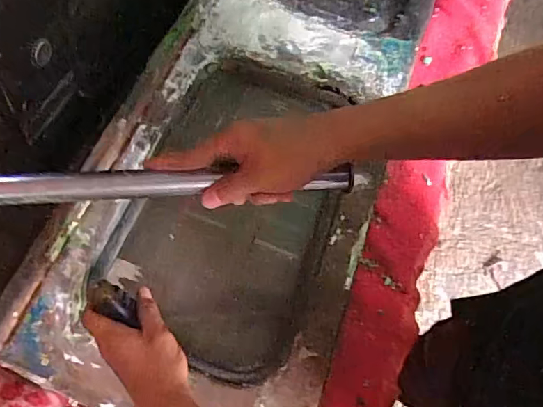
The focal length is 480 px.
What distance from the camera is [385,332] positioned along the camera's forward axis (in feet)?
2.201

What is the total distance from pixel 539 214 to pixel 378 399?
115.9 centimetres

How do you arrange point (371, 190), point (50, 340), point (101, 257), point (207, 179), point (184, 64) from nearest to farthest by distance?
point (207, 179), point (50, 340), point (101, 257), point (371, 190), point (184, 64)

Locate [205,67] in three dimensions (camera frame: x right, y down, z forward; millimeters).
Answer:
(-104, -213, 745)

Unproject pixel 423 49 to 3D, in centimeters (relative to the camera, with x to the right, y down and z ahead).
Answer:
(26.6, -27.3, 88.9)

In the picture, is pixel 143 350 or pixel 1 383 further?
pixel 1 383

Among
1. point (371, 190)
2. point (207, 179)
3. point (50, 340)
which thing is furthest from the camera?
point (371, 190)

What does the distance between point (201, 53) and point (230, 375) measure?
0.482m

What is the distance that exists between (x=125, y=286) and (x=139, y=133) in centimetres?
21.7

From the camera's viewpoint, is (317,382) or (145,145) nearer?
(317,382)

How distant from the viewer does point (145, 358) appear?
1.458ft

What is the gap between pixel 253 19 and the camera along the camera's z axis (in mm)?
806

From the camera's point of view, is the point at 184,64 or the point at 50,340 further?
the point at 184,64

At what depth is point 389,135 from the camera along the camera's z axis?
0.401 m

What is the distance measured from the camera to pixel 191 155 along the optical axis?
39.9 cm

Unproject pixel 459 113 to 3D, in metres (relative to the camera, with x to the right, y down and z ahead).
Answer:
(0.144, -0.070, 0.393)

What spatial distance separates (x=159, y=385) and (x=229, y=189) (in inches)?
7.61

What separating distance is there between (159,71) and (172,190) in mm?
386

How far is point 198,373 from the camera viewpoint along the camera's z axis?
1.782ft

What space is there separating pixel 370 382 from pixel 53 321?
40.2cm

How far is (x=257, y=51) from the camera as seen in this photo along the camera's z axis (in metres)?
0.773

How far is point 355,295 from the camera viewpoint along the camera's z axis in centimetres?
67.6

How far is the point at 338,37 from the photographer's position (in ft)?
2.662
